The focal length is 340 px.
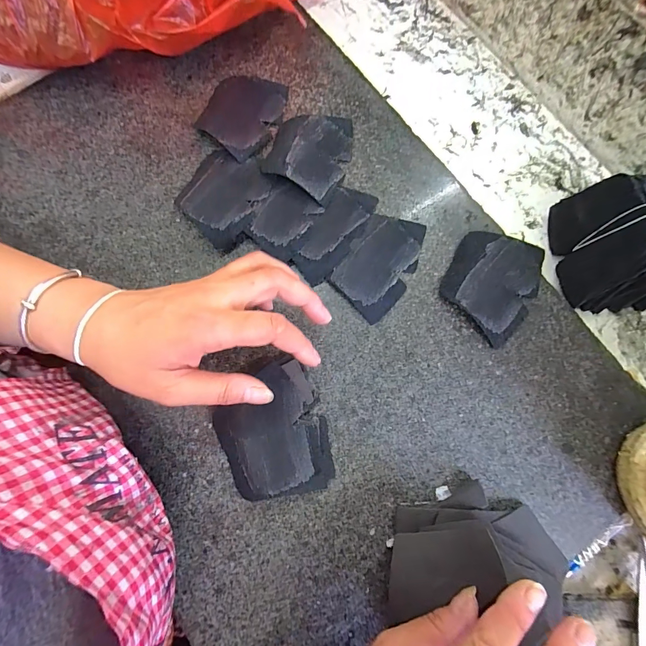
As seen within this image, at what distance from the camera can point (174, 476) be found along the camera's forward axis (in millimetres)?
274

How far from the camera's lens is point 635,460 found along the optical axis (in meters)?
0.261

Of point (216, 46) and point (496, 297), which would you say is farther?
point (216, 46)

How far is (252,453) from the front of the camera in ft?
0.857

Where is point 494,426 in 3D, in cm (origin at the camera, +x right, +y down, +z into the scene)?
(14.1, 8.5, 28.3)

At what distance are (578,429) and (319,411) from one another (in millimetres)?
212

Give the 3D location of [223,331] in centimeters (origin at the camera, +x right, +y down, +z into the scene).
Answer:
(-5.9, 0.5, 20.4)

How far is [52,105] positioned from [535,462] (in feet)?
1.829

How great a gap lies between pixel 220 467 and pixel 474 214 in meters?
0.313

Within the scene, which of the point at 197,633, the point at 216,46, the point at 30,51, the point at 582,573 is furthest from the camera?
the point at 216,46

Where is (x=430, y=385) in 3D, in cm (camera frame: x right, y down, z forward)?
(9.0, 5.2, 29.0)

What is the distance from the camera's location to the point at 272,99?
0.340 metres

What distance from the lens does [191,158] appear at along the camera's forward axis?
1.100 feet

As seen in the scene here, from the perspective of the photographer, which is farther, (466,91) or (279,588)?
(466,91)

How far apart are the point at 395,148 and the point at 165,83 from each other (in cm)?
24.5

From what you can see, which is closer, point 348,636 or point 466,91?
point 348,636

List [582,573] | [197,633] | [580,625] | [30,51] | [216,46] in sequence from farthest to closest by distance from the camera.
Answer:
1. [216,46]
2. [30,51]
3. [582,573]
4. [197,633]
5. [580,625]

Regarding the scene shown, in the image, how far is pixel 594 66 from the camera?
32.1cm

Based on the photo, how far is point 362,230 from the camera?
31.0 cm

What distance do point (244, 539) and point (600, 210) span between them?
38.9cm

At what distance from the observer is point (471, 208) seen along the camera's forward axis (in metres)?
0.322

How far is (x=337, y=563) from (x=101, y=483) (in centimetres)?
17.6

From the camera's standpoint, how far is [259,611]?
0.832 feet
